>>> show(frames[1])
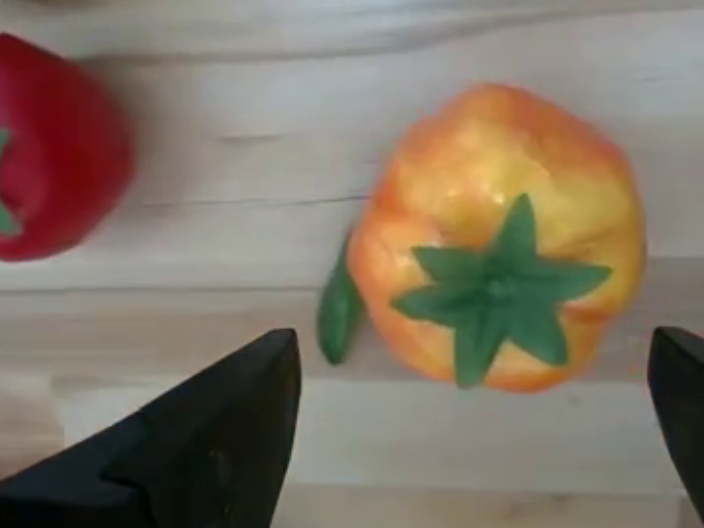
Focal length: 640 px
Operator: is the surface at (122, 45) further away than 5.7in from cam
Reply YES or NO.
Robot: YES
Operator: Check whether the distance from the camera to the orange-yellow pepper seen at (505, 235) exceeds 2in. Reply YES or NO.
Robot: YES
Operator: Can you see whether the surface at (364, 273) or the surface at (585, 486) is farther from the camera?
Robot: surface at (585, 486)
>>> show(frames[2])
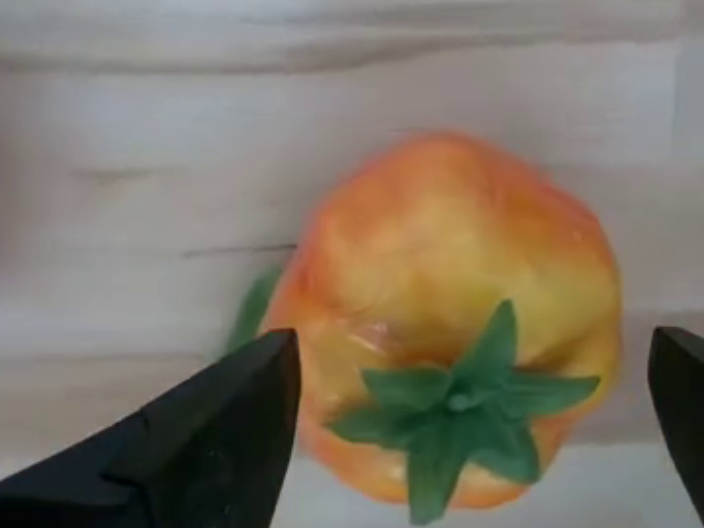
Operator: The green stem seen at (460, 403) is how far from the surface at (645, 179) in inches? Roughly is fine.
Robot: 4
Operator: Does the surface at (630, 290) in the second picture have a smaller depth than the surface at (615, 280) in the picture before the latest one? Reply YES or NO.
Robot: NO
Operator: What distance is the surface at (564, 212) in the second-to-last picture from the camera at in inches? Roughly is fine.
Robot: 6
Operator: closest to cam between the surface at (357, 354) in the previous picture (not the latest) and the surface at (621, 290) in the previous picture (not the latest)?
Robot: surface at (621, 290) in the previous picture (not the latest)
